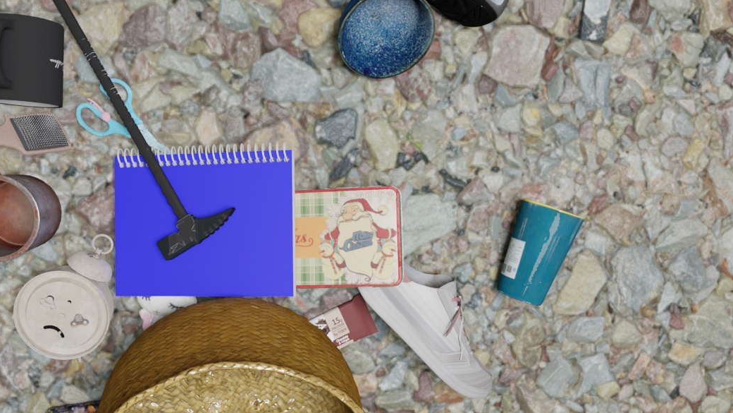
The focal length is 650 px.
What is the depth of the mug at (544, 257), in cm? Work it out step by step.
Edge pixels: (552, 206), (519, 300)
True span across the line of sight ≈ 12.5 cm
Apparent span = sqrt((552 - 519)^2 + (300 - 206)^2) = 100 px
Depth = focal length * true span / apparent span = 650 * 12.5 / 100 = 81.2 cm
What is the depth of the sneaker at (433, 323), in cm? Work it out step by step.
Edge pixels: (376, 286), (485, 397)
True span across the line of sight ≈ 19.0 cm
Apparent span = sqrt((485 - 376)^2 + (397 - 286)^2) = 156 px
Depth = focal length * true span / apparent span = 650 * 19.0 / 156 = 79.2 cm
